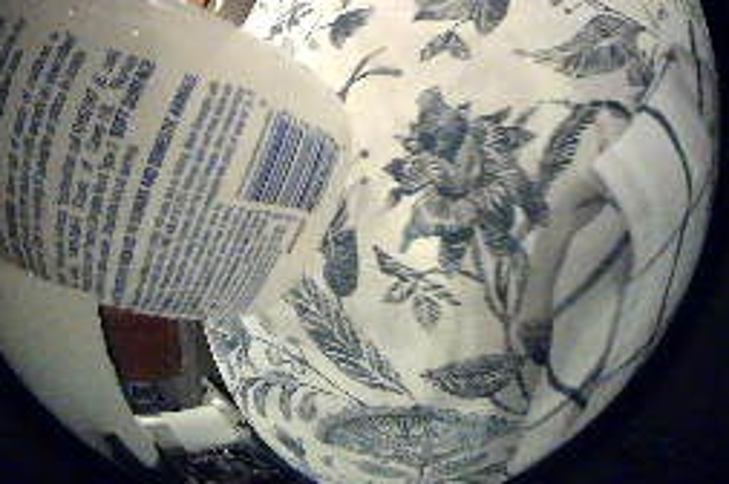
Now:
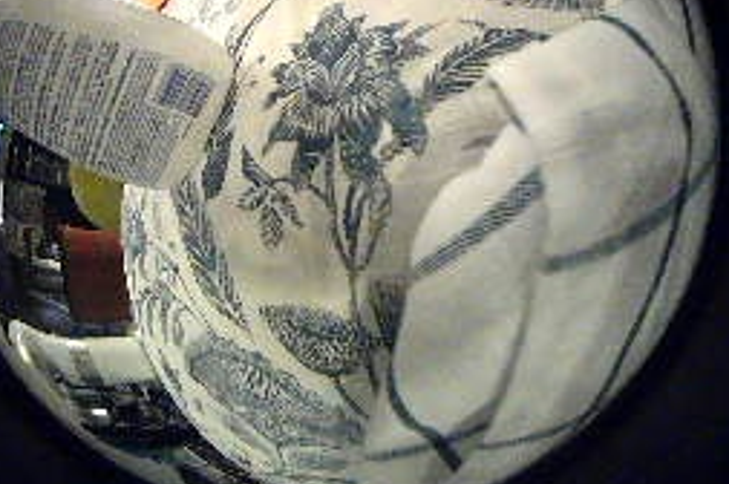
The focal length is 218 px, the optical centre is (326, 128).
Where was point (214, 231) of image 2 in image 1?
[356, 325]
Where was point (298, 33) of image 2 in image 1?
[398, 123]
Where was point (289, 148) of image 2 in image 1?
[432, 243]
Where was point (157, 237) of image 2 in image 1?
[266, 333]
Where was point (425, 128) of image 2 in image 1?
[546, 205]
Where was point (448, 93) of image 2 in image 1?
[557, 171]
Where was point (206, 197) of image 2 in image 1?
[337, 296]
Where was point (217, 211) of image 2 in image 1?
[357, 307]
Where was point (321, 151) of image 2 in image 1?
[465, 241]
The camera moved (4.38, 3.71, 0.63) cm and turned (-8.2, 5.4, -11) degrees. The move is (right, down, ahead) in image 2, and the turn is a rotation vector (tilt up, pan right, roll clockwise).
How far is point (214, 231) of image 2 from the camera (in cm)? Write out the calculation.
Same point in image 1: (356, 325)
Lens distortion: too large to triangulate
Depth by eye ~ 9.5 cm
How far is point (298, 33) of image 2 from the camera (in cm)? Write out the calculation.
Same point in image 1: (398, 123)
Lens distortion: small
Corrected for the turn = (398, 123) rotated by (8.2, -5.4, 11) degrees = (379, 104)
Parallax in x = 379 - 298 = 81 px
Pixels from centre = 379 - 326 = 53 px
Depth = (focal length * move right - pixels from centre * move ahead) / parallax = (218 * 4.38 - 53 * 0.63) / 81 = (954.84 - 33.39) / 81 = 921.45 / 81 = 11.4 cm
